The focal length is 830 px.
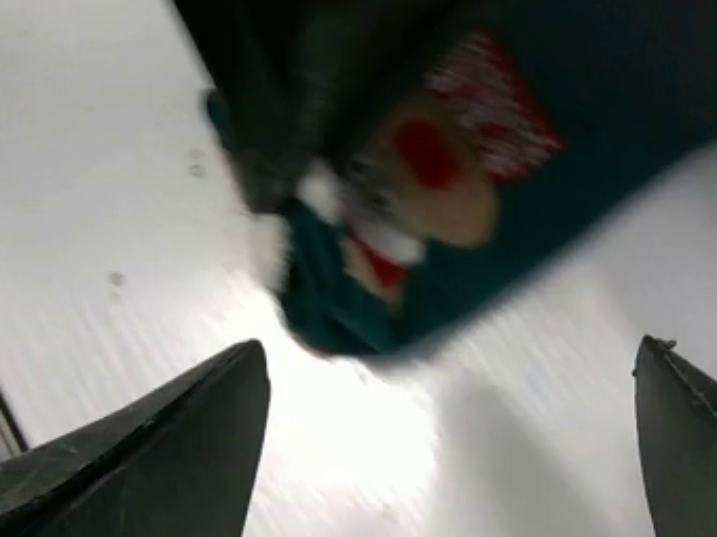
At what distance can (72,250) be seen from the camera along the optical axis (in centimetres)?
25.7

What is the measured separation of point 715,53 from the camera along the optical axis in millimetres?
209

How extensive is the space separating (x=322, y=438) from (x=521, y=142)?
0.09 m

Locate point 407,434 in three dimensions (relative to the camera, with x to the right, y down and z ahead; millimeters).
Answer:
(13, 43, 215)

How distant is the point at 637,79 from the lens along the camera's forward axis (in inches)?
8.44

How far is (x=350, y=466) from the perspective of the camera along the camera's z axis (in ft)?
0.72

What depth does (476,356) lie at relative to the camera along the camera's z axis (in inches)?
8.41

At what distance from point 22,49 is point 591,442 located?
0.696 ft

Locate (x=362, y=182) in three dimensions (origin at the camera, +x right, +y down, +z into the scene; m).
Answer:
(0.002, -0.023, 0.228)

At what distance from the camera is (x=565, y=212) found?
21.2 cm

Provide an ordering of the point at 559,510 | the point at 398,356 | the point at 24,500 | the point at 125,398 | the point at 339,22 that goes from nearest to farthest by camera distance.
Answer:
the point at 24,500 → the point at 339,22 → the point at 559,510 → the point at 398,356 → the point at 125,398

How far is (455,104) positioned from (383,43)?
0.07m

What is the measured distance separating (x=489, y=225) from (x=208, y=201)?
83 millimetres

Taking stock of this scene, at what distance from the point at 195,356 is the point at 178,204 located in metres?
0.04

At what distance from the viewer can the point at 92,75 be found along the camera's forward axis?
268 millimetres

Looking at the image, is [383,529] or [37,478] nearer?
[37,478]

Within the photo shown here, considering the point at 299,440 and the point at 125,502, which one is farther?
the point at 299,440

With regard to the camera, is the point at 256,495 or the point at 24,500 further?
the point at 256,495

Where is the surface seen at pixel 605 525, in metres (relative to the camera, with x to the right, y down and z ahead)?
(0.060, 0.062, 0.195)

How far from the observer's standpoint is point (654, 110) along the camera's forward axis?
21.1cm

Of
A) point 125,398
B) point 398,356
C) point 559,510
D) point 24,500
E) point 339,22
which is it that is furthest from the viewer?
point 125,398

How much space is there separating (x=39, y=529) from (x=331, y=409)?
0.14 m

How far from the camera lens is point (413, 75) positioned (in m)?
0.18
